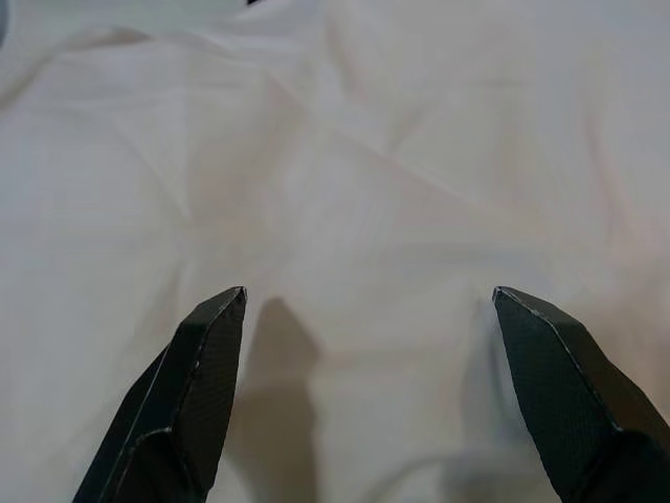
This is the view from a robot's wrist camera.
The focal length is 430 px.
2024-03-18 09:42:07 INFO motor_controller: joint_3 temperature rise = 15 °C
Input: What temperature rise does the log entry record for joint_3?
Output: 15 °C
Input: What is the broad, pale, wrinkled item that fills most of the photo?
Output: Cloth
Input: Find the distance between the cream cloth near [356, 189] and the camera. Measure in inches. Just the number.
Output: 5
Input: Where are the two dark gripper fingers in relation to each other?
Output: One finger is on the left and the other is on the right, with a gap between them.
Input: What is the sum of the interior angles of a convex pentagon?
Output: The interior angles of a convex pentagon add up to 540 degrees.
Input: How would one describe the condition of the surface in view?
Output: The surface is pale and has visible creases and wrinkles.
